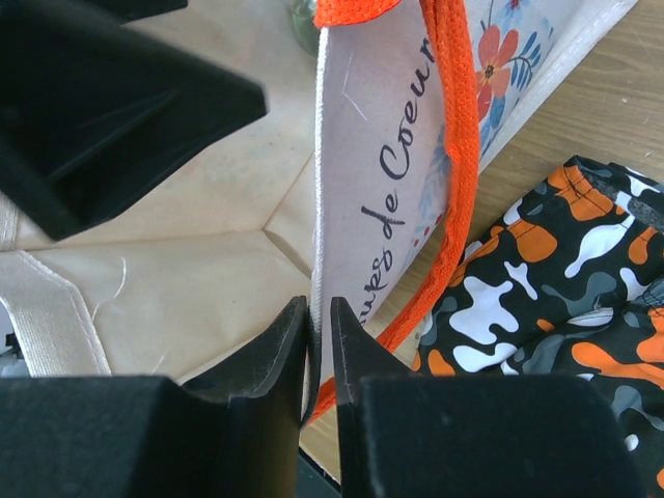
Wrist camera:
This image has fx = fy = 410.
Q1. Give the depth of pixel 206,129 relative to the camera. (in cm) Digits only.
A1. 14.2

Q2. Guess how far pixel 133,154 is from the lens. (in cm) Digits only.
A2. 13.2

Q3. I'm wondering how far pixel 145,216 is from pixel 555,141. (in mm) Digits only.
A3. 291

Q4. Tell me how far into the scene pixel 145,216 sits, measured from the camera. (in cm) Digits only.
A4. 28.9

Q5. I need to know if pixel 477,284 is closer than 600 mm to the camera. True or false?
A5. True.

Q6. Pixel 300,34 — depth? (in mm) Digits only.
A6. 293

